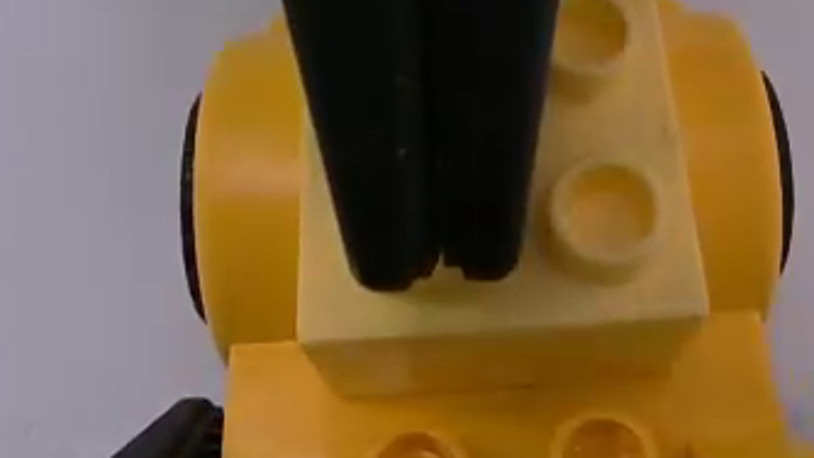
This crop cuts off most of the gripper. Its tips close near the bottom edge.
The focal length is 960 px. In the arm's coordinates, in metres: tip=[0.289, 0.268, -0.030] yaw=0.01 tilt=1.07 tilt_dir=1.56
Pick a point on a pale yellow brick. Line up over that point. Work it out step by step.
Pale yellow brick: at (566, 298)
Spot straight below the gripper: (526, 451)
Error right in the picture ≈ 0.002 m
Error up in the picture ≈ 0.005 m
Picture right, in the arm's axes = (cos(yaw), sin(yaw)) = (cos(0.01), sin(0.01)) = (1.000, 0.010)
Picture up, in the arm's axes = (-sin(yaw), cos(yaw)) = (-0.010, 1.000)
Move = error right · picture right + error up · picture up = 0.002 · (1.000, 0.010) + 0.005 · (-0.010, 1.000) = (0.002, 0.005) m
Target = tip + move = (0.289, 0.268) + (0.002, 0.005) = (0.291, 0.273) m
Distance to move = √(0.002² + 0.005²) = 0.005 m
Already lined up (within 0.02 m)? 0.005 < 0.02, so yes
